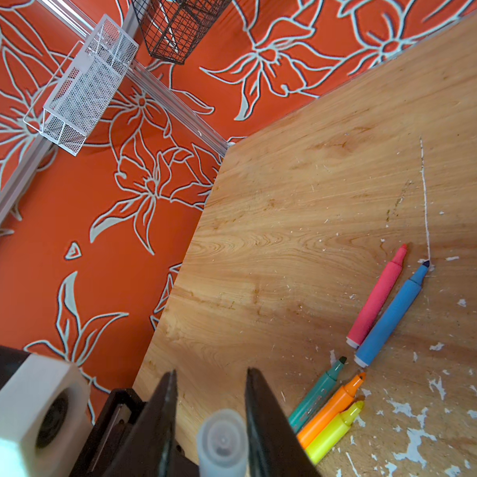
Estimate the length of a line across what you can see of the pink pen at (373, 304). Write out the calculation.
True span ≈ 12.2 cm
Opposite edges: (351, 346), (405, 245)
Span in pixels = √((405 − 351)² + (346 − 245)²) = 115 px
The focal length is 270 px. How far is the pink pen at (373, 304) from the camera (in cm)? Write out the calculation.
Distance = focal length × true span / span in pixels = 270 × 12.2 / 115 = 28.6 cm
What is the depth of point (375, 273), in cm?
32.0
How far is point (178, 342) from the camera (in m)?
0.581
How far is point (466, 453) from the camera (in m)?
0.205
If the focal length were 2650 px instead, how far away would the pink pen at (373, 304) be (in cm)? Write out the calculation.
Distance = focal length × true span / span in pixels = 2650 × 12.2 / 115 = 281.1 cm
